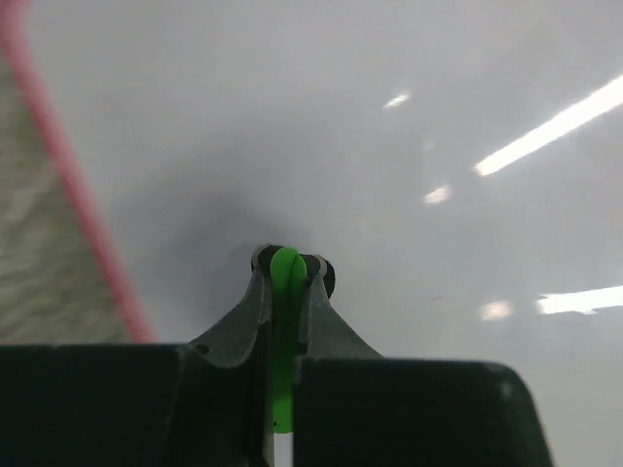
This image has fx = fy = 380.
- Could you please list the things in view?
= Dark gripper, green object, glossy pale surface, reddish-pink edge, blurry grey-brown area.
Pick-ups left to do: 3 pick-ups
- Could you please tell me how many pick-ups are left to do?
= There are 3 pick-ups left to do.
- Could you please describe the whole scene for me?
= A dark gripper at the bottom of the view is holding a slender green object with a rounded end. Behind it is a glossy pale grey surface with bright reflections of lights. A reddish-pink edge runs along the left, with a blurry grey-brown area beyond it.
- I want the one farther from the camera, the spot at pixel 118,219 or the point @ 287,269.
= spot at pixel 118,219
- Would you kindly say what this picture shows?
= It shows a dark gripper holding a slender green object over a shiny, pale surface with a reddish-pink edge.
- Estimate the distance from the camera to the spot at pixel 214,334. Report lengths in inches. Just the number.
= 3.4
